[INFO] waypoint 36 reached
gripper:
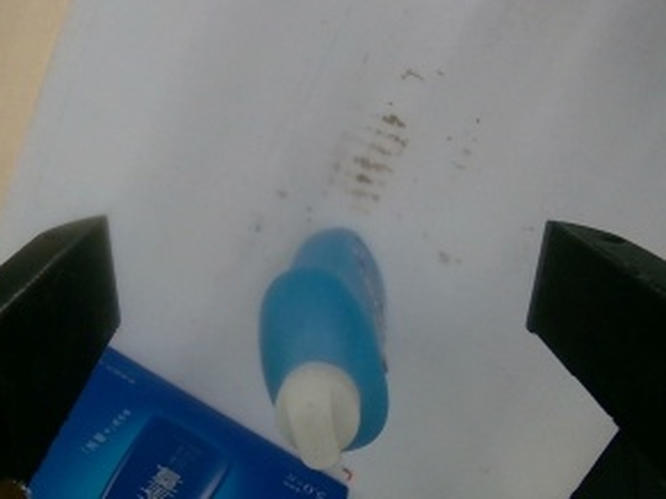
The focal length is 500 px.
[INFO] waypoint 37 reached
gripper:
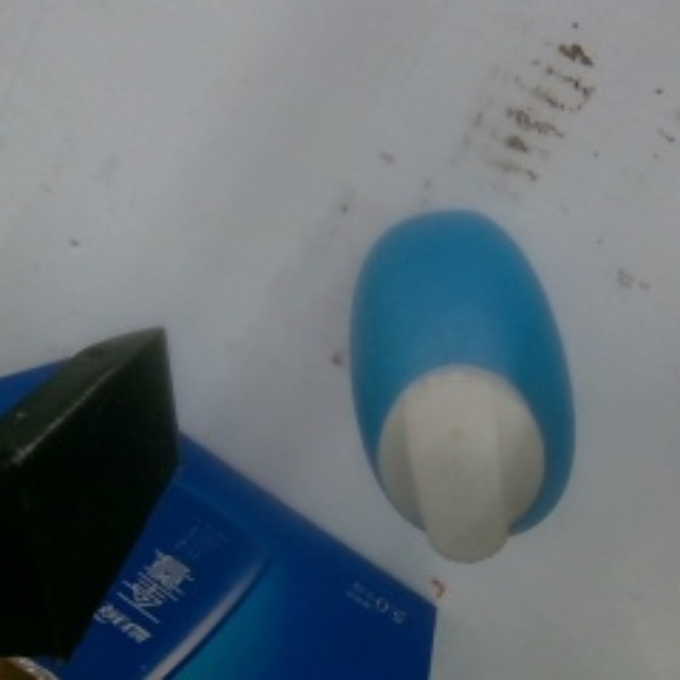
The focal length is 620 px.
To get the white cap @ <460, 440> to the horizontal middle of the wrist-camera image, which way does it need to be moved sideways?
left
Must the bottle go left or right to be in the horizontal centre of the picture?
left
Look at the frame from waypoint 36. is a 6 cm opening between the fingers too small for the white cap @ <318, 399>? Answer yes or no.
no
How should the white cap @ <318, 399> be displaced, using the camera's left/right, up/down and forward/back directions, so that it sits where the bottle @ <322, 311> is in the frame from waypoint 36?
0.5 cm right; 2.7 cm up; 3.4 cm forward
